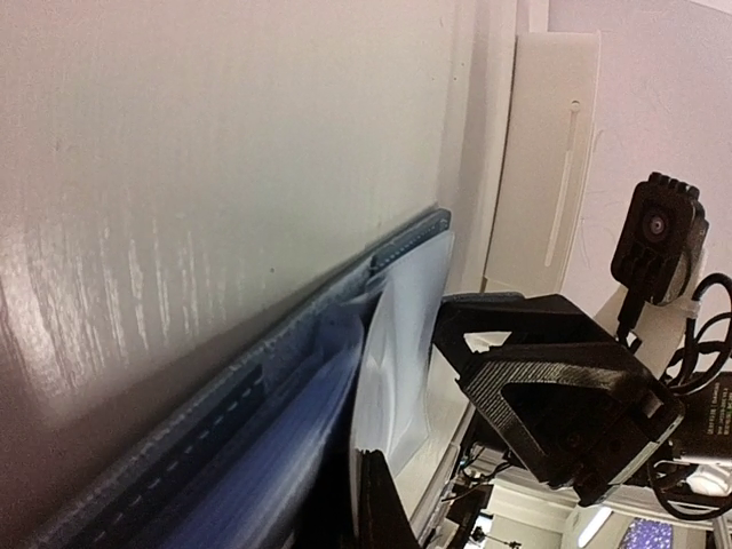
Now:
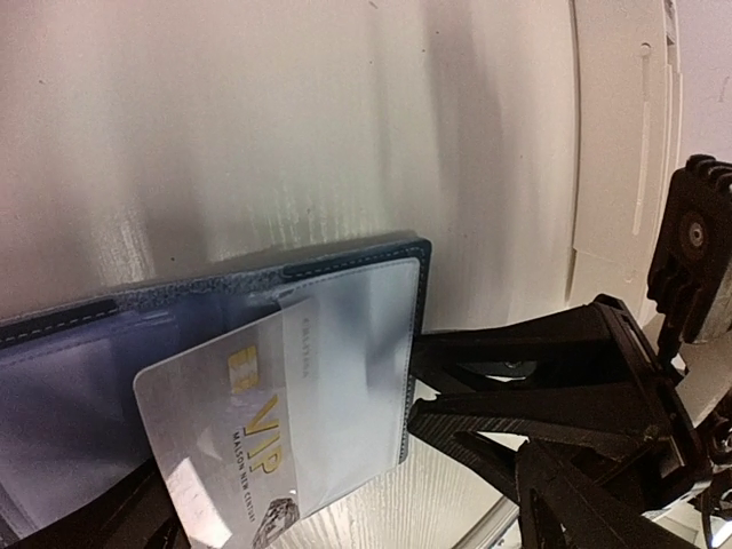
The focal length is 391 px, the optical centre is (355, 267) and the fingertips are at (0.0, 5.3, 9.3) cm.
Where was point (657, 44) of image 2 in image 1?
[586, 102]
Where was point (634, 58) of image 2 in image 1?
[563, 113]
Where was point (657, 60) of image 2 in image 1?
[583, 115]
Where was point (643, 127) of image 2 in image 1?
[563, 172]
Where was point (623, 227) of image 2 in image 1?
[535, 258]
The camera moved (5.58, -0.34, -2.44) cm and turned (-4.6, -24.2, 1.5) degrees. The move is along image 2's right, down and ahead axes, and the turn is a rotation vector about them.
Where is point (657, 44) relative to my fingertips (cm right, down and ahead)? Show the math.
Same point in image 1: (586, 102)
Lens distortion: too large to triangulate
Depth by eye: about 15.0 cm
Right of the camera: about 17.2 cm
Down from the camera: about -12.7 cm
Offset = (right, down, depth) - fingertips = (17.2, -12.7, 15.0) - (0.0, 5.3, 9.3) = (17.2, -18.0, 5.7) cm
Would the fingertips close on that exact spot? no
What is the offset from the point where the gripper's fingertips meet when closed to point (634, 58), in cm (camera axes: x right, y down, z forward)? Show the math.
Same point in image 1: (563, 113)
Lens distortion: too large to triangulate
Depth by eye: about 16.6 cm
Right of the camera: about 16.4 cm
Down from the camera: about -12.3 cm
Offset = (right, down, depth) - fingertips = (16.4, -12.3, 16.6) - (0.0, 5.3, 9.3) = (16.4, -17.6, 7.3) cm
Would the fingertips close on that exact spot? no
